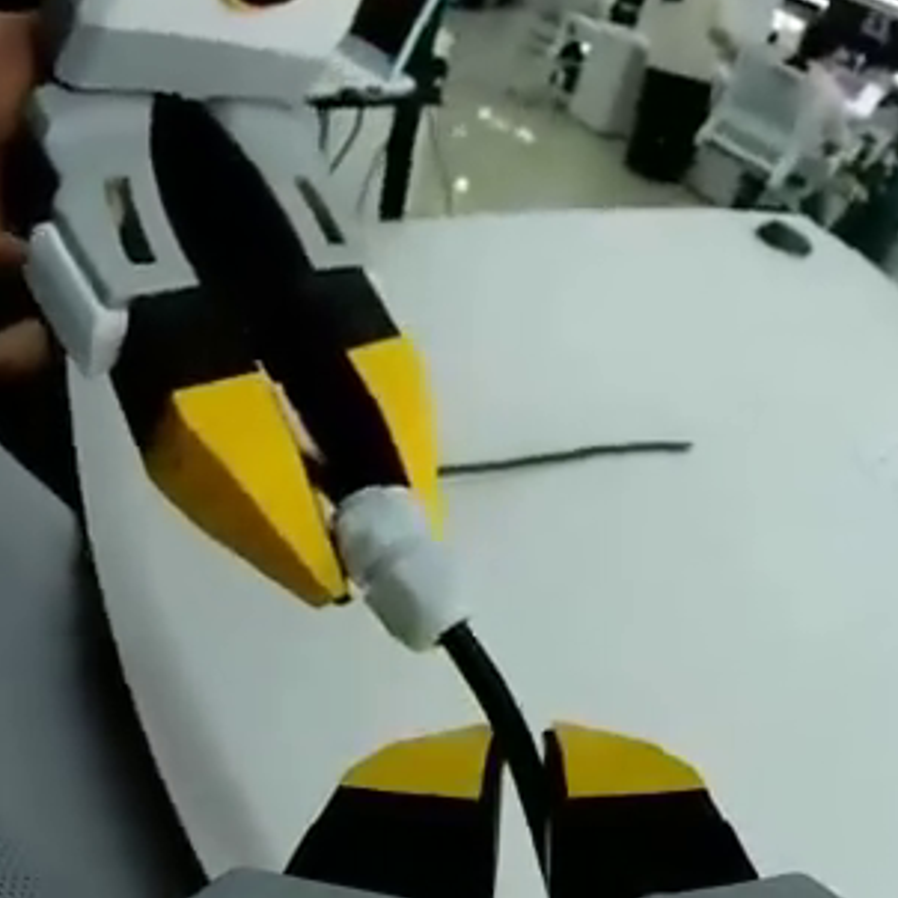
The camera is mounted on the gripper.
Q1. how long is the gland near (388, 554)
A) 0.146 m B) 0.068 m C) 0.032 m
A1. C) 0.032 m

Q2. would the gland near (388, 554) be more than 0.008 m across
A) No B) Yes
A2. B) Yes

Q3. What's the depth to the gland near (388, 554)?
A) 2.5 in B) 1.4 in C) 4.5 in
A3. C) 4.5 in

